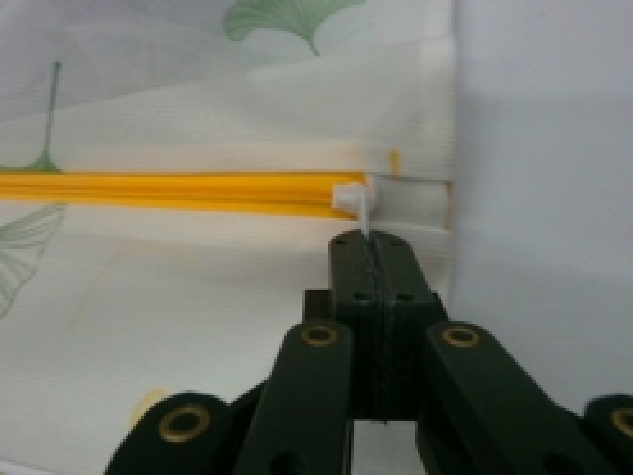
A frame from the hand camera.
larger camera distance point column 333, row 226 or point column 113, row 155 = point column 113, row 155
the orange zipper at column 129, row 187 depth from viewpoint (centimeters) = 18.2
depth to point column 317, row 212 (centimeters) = 14.9
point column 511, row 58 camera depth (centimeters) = 14.8
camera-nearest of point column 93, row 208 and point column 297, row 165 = point column 297, row 165
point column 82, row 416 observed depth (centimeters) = 15.9
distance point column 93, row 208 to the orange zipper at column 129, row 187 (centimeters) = 2.0
